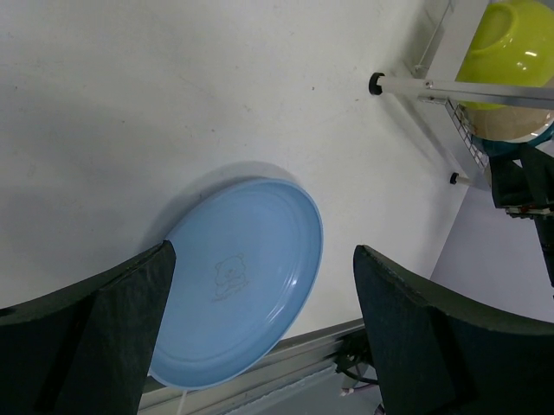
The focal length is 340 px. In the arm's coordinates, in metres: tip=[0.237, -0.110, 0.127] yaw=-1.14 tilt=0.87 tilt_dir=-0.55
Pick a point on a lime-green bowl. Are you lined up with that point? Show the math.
Lime-green bowl: at (511, 52)
Going straight down, the gripper lands at: (143, 180)
Gap right in the picture: about 0.302 m
Gap up in the picture: about 0.081 m
Picture right, in the arm's axes = (cos(yaw), sin(yaw)) = (cos(-1.14), sin(-1.14)) = (0.418, -0.909)
Picture up, in the arm's axes = (-sin(yaw), cos(yaw)) = (0.909, 0.418)
Move = gap right * picture right + gap up * picture up = 0.302 * (0.418, -0.909) + 0.081 * (0.909, 0.418) = (0.200, -0.241) m
Goal = tip + move = (0.237, -0.110) + (0.200, -0.241) = (0.437, -0.351) m
Distance to move = sqrt(0.200^2 + (-0.241)^2) = 0.313 m
Lined up (within 0.02 m)? 0.313 >= 0.02, so no
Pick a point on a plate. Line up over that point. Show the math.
Plate: at (248, 245)
Going straight down, the gripper lands at: (143, 180)
Gap right in the picture: about 0.086 m
Gap up in the picture: about -0.084 m
Picture right, in the arm's axes = (cos(yaw), sin(yaw)) = (cos(-1.14), sin(-1.14)) = (0.418, -0.909)
Picture up, in the arm's axes = (-sin(yaw), cos(yaw)) = (0.909, 0.418)
Move = gap right * picture right + gap up * picture up = 0.086 * (0.418, -0.909) + (-0.084) * (0.909, 0.418) = (-0.040, -0.113) m
Goal = tip + move = (0.237, -0.110) + (-0.040, -0.113) = (0.197, -0.223) m
Distance to move = sqrt((-0.040)^2 + (-0.113)^2) = 0.120 m
Lined up to begin with (within 0.02 m)? 0.120 >= 0.02, so no
